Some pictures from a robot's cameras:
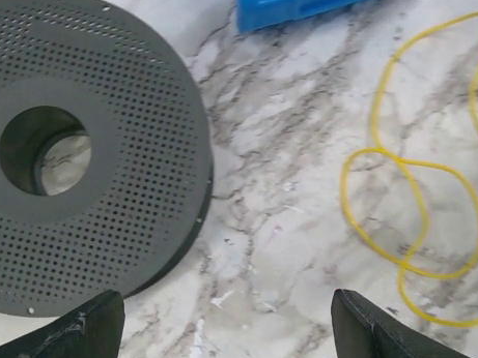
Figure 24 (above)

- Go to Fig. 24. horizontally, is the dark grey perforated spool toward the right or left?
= left
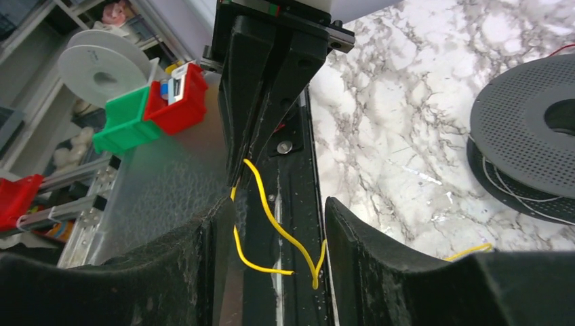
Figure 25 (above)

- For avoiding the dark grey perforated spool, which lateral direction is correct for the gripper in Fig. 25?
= left
